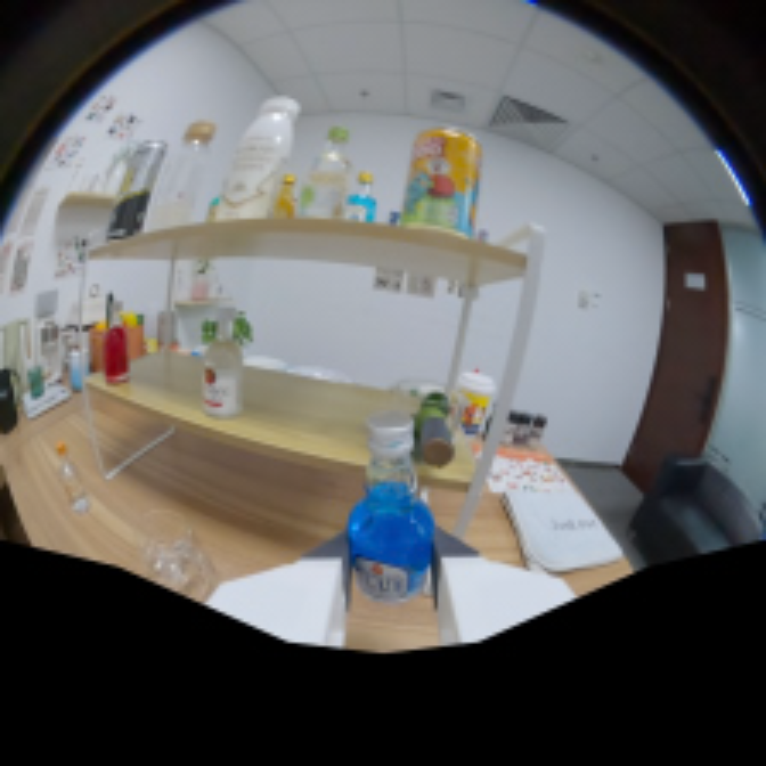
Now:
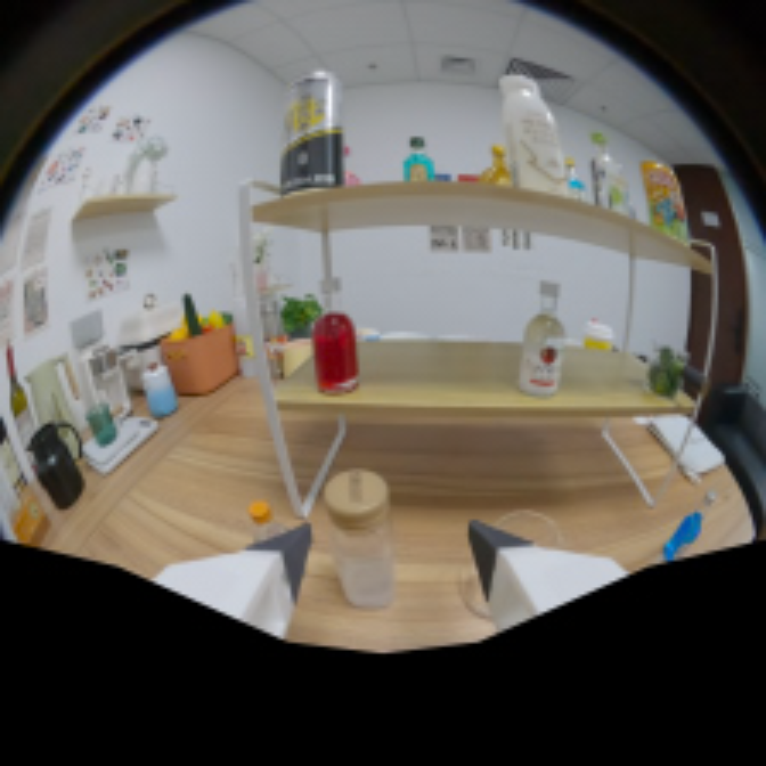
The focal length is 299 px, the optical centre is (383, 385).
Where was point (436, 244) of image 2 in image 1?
[380, 283]
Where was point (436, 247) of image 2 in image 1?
[379, 286]
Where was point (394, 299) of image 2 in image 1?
[330, 331]
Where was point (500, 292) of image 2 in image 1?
[436, 339]
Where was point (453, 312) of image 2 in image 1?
[384, 353]
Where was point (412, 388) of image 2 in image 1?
[147, 389]
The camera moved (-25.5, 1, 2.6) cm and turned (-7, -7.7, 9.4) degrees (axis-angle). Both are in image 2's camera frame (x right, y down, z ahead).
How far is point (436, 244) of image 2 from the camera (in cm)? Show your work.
In image 1: (380, 283)
Lens distortion: too large to triangulate
Depth by eye: about 180.8 cm
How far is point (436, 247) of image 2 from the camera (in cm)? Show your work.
In image 1: (379, 286)
Lens distortion: too large to triangulate
Depth by eye: about 181.9 cm
